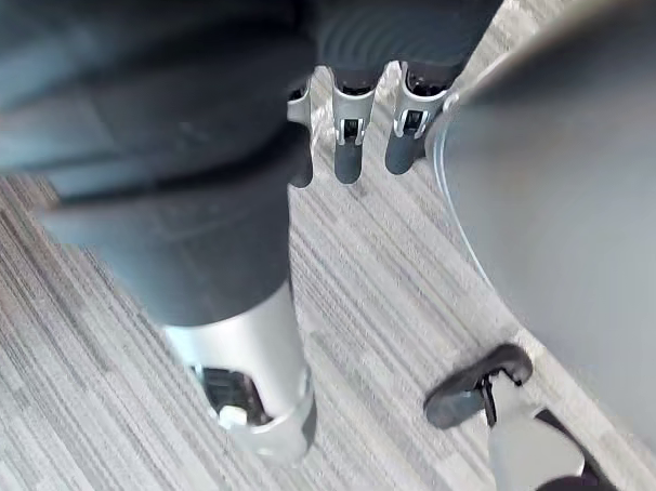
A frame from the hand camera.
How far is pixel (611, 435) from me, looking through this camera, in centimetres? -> 51.4 cm
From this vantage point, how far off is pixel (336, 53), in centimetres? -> 6.0 cm
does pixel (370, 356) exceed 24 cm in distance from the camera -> yep
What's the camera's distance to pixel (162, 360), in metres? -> 0.611 m
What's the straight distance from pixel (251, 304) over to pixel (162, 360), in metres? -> 0.671 m
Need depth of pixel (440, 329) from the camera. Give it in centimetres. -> 54.5 cm
